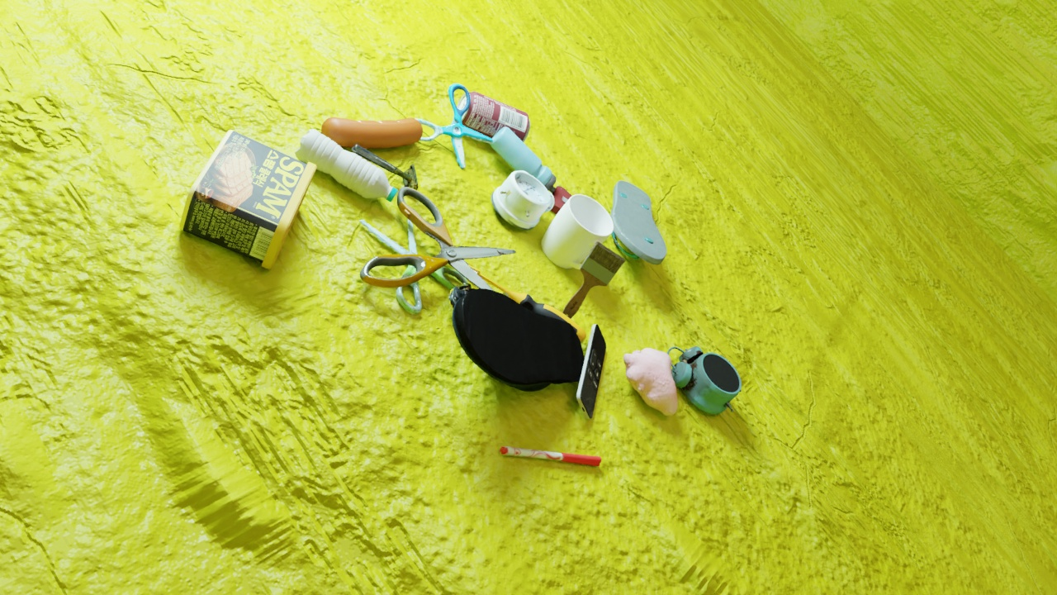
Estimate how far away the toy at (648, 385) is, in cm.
106.3
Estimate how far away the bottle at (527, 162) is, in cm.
121.8
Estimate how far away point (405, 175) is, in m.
1.02
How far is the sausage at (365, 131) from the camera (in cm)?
107.5
